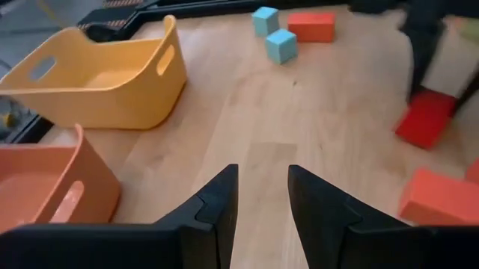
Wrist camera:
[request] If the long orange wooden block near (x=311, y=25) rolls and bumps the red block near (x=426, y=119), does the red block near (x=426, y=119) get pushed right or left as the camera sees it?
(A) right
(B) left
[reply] A
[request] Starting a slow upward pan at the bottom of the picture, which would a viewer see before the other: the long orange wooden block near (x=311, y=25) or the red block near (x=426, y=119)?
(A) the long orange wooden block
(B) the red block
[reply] B
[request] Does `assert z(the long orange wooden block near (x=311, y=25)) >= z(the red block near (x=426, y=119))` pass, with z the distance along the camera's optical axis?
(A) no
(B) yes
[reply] B
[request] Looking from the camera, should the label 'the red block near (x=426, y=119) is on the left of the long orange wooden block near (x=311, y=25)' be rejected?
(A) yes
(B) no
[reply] A
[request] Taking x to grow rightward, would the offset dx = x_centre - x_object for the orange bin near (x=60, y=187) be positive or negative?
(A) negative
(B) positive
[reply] B
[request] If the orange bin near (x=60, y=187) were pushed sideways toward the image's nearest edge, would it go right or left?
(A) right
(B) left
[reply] B
